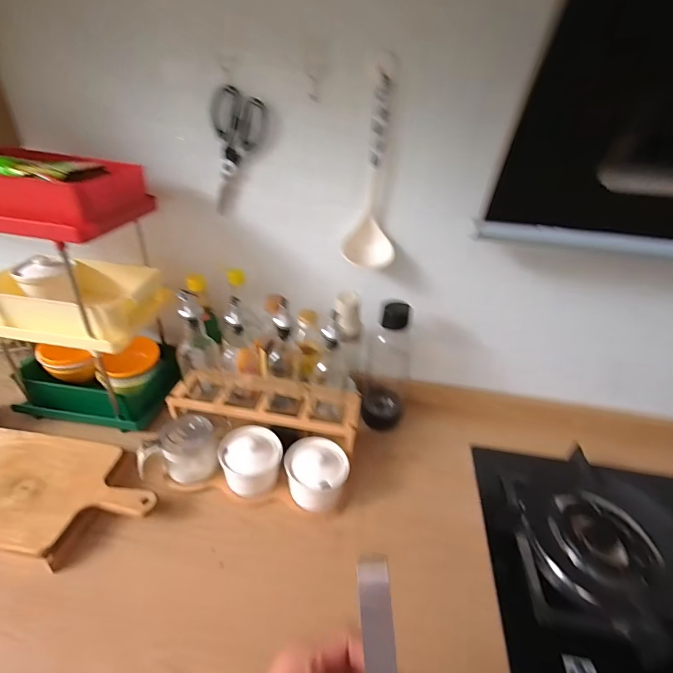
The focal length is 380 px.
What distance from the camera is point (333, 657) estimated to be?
0.833ft

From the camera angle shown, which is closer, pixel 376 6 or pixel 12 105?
pixel 376 6

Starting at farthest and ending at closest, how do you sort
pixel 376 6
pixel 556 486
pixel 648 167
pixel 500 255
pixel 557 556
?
pixel 648 167, pixel 500 255, pixel 556 486, pixel 557 556, pixel 376 6

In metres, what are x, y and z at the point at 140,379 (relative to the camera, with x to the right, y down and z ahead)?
(-0.369, 0.081, 0.725)

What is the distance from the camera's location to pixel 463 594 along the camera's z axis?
0.526 metres

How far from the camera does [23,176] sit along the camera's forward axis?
51.0 centimetres

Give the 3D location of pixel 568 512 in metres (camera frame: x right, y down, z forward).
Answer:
(0.368, 0.279, 0.611)

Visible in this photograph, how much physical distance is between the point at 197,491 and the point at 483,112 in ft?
2.388

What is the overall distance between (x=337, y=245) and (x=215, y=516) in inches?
18.91

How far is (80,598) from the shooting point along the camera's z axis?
497mm

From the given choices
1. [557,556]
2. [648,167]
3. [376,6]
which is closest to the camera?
[376,6]

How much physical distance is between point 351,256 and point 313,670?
54.0 centimetres

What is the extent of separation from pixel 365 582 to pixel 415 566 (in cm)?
38.1

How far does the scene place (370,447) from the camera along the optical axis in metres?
0.729

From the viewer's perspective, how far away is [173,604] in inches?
19.37

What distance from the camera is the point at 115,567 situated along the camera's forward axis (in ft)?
1.741

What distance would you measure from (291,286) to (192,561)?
46.5 cm

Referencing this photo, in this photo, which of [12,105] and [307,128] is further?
[12,105]

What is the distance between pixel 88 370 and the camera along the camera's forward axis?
0.747 metres

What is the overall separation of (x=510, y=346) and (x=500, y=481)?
26.6 cm

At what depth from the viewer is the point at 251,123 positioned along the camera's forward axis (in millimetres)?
603

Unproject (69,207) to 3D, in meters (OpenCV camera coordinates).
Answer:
(-0.354, -0.172, 0.511)
